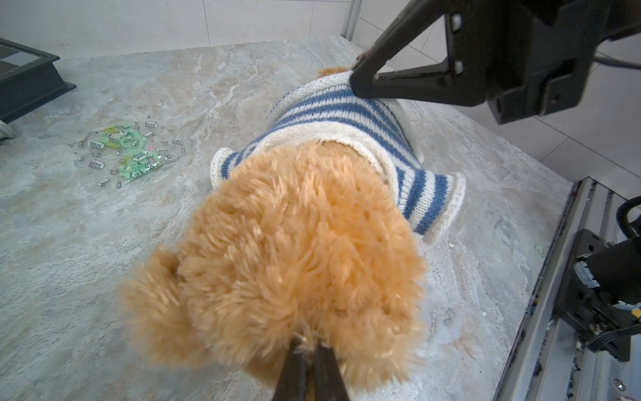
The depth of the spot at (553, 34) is 9.5 centimeters.
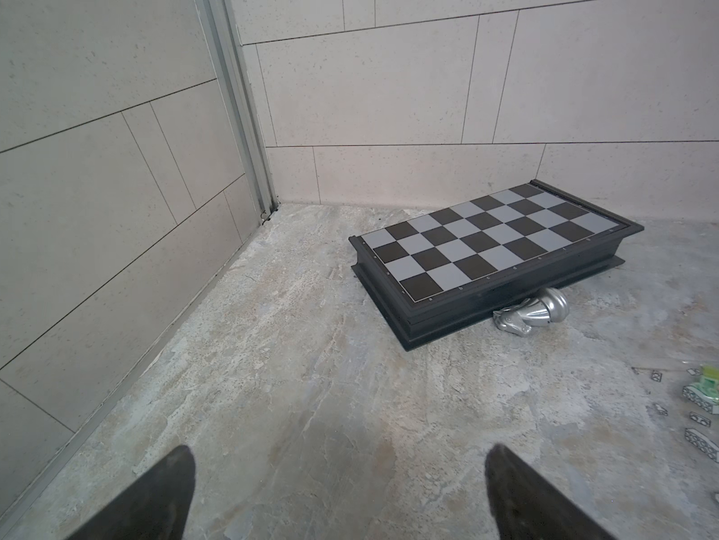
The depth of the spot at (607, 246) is 30.8 centimeters.
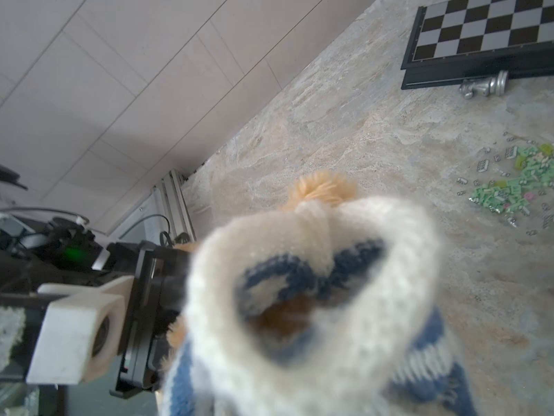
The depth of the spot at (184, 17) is 47.0 centimeters.
